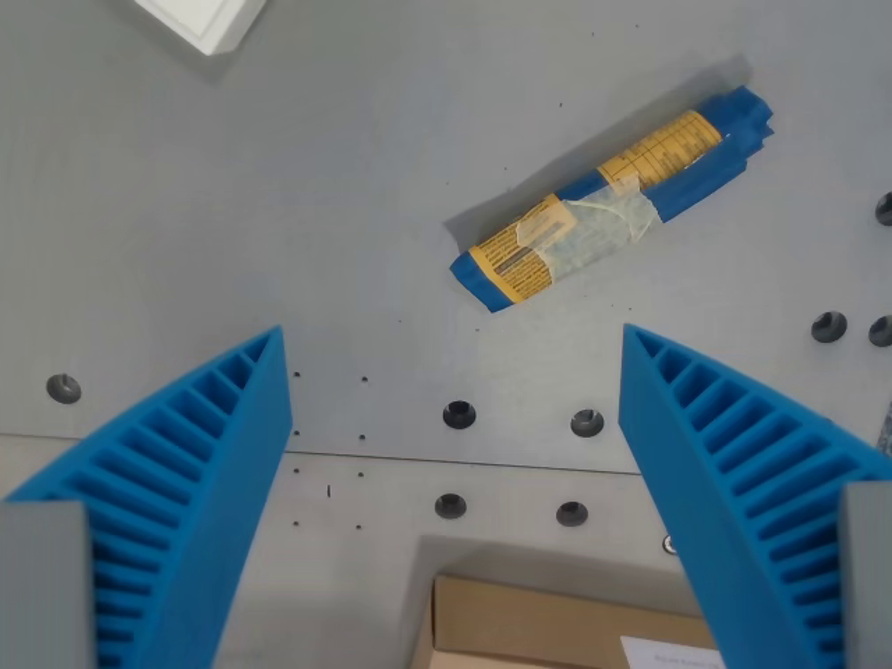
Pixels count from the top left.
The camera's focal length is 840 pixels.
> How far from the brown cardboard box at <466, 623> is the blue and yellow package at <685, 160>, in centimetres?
Going straight from the blue and yellow package at <685, 160> to the brown cardboard box at <466, 623> covers 27.5 centimeters.
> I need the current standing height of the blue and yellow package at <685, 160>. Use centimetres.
In this pose, the height of the blue and yellow package at <685, 160> is 3.2 centimeters.
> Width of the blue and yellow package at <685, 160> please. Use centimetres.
For the blue and yellow package at <685, 160>, the width is 3.7 centimeters.
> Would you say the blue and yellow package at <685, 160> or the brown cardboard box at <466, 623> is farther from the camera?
Ranking the blue and yellow package at <685, 160> and the brown cardboard box at <466, 623> by depth, the farther comes out as the brown cardboard box.
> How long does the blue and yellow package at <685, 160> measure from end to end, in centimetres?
Physically, the blue and yellow package at <685, 160> is about 15.4 centimeters in length.
